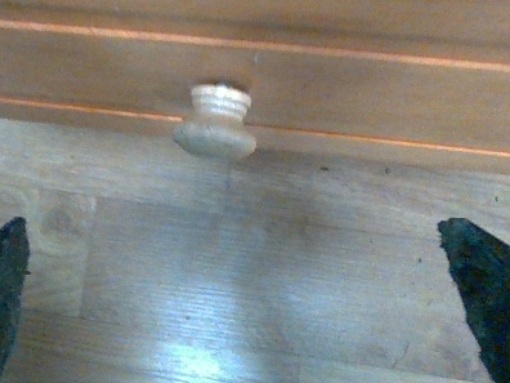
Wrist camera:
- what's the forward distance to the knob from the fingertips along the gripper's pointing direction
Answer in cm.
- Counting only the direction the gripper points, the knob is ahead of the jaw tips by 4 centimetres.
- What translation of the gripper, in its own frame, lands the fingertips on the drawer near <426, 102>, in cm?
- From the current fingertip position, the drawer near <426, 102> is reached by moving 6 centimetres to the right, 0 centimetres up and 5 centimetres forward.
